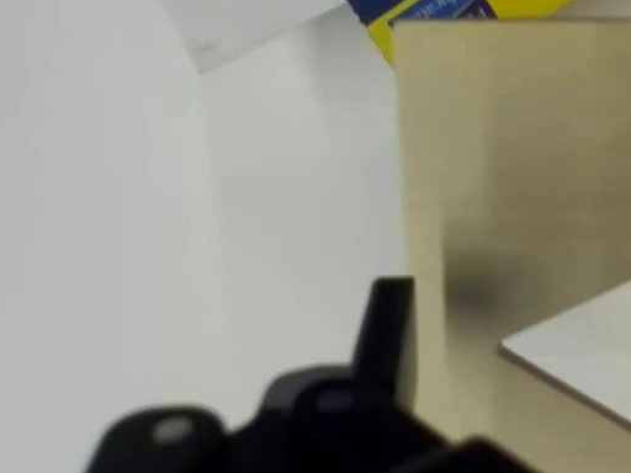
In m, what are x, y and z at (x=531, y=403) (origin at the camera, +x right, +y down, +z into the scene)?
(0.042, 0.033, 0.172)

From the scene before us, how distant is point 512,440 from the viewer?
176mm

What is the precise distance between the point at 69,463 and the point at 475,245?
27.8cm

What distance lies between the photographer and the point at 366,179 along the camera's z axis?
309 millimetres

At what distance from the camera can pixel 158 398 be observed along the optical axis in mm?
370

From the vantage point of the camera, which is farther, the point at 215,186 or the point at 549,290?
the point at 215,186

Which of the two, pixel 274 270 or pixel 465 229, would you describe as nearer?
pixel 465 229

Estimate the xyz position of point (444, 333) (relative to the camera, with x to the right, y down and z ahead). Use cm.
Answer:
(2.5, 1.9, 17.3)

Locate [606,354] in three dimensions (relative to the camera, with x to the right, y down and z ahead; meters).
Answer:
(0.101, 0.041, 0.304)

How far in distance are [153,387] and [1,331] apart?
0.207 feet

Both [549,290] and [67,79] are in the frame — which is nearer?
[549,290]

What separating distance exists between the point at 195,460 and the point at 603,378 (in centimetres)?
23.1

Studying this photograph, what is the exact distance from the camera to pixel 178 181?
1.091 feet

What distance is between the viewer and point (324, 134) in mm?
308

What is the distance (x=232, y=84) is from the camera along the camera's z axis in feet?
1.024

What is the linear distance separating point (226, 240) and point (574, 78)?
20.3 cm

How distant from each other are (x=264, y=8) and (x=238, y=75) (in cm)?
5.2

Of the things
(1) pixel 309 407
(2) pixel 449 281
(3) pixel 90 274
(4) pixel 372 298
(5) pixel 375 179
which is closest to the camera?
(1) pixel 309 407

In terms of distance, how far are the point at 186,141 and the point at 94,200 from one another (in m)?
0.045

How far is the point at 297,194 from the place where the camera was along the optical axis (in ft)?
1.047

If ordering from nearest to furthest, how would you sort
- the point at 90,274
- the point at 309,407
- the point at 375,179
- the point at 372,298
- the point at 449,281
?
1. the point at 309,407
2. the point at 372,298
3. the point at 449,281
4. the point at 375,179
5. the point at 90,274

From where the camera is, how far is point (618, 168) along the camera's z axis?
0.152m

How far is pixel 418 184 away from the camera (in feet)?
0.538
